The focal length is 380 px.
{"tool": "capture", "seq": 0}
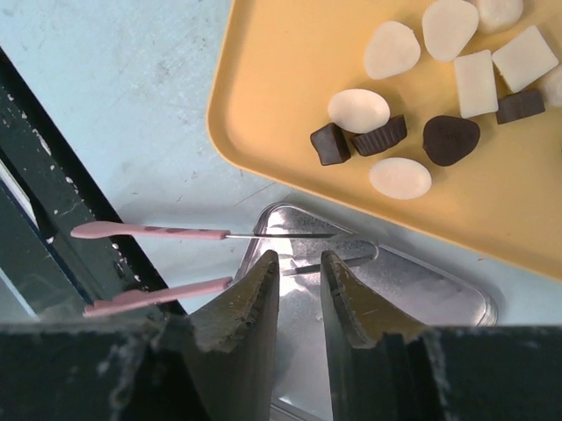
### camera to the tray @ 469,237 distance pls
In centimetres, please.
25.5

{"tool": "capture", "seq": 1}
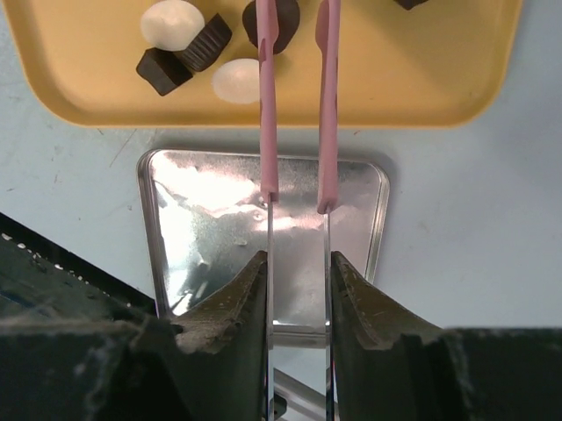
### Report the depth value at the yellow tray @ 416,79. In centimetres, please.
24.7

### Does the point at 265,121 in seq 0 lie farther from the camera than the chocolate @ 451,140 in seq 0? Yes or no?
yes

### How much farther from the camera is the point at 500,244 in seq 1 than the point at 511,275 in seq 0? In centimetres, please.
4.5

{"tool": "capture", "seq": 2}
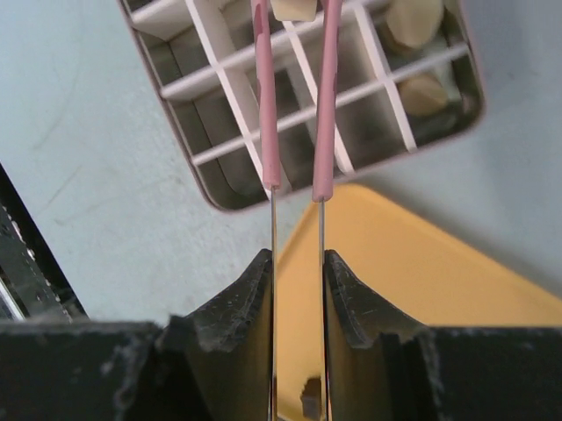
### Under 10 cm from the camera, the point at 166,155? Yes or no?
no

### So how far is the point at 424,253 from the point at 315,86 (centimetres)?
15.5

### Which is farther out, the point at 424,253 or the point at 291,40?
point at 424,253

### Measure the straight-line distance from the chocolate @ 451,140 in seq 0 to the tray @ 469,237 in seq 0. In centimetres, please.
7.2

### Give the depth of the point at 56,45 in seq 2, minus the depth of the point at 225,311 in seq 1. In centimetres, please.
21.3

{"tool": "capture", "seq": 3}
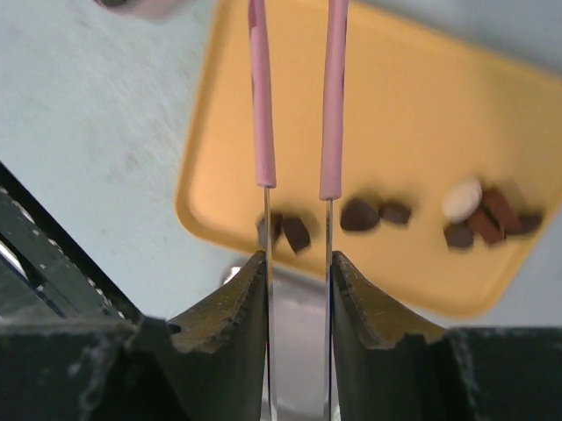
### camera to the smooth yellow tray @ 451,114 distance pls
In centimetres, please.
29.0

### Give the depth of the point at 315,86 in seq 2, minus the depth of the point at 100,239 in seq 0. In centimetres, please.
-11.0

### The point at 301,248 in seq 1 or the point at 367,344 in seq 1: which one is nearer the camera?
point at 367,344 in seq 1

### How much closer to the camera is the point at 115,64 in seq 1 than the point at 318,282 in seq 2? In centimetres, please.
5.8

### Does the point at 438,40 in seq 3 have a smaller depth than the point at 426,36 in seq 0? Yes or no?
no

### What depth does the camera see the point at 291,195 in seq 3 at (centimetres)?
33.2

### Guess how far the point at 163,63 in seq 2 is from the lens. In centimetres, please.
25.7

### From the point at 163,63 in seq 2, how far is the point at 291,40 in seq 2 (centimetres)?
9.3

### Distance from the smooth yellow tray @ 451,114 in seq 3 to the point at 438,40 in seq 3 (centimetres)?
5.6

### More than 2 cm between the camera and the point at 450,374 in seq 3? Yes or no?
yes

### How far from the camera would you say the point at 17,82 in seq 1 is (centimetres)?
26.7

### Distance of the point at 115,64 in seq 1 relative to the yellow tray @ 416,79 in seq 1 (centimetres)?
20.0

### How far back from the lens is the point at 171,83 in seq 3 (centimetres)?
30.8

